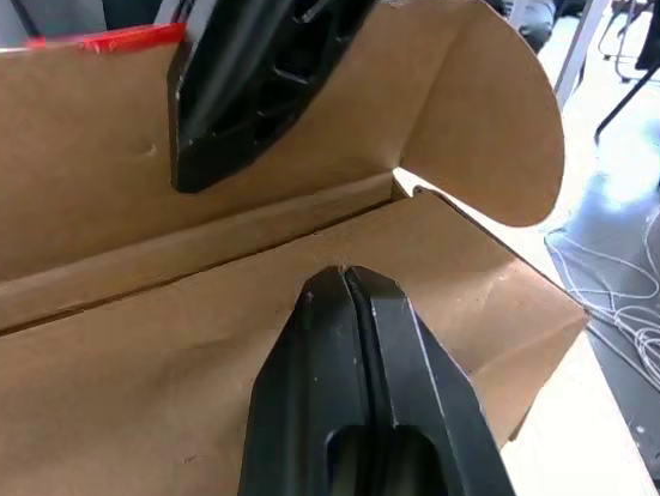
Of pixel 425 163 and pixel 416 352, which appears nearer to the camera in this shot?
pixel 416 352

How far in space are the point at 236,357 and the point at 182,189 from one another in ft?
0.135

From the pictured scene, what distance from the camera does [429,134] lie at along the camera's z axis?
15.7 cm

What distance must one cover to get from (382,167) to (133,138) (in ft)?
0.278

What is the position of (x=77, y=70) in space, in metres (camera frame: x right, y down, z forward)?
(-0.049, -0.035, 0.090)

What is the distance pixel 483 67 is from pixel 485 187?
0.035 m

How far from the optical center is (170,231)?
12.6cm

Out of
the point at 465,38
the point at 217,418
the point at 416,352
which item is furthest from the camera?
the point at 465,38

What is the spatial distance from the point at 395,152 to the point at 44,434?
127 mm

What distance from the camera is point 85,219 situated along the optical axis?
0.360ft

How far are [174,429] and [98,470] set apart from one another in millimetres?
15

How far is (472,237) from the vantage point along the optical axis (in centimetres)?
14.2

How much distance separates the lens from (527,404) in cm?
14.2

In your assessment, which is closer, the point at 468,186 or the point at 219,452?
the point at 219,452

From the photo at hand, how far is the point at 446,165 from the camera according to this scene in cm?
15.8

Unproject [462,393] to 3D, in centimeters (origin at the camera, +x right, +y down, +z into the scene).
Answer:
(1.8, 2.0, 6.4)

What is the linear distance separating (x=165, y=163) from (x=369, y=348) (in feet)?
0.237

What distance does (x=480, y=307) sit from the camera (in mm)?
120

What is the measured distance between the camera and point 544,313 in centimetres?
12.0

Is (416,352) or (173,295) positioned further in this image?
(173,295)

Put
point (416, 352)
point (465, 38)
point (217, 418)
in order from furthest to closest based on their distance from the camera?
point (465, 38) > point (217, 418) > point (416, 352)

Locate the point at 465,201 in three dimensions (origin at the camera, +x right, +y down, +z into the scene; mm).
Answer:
(45, -15, 160)

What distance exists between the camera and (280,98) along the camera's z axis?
0.323 feet
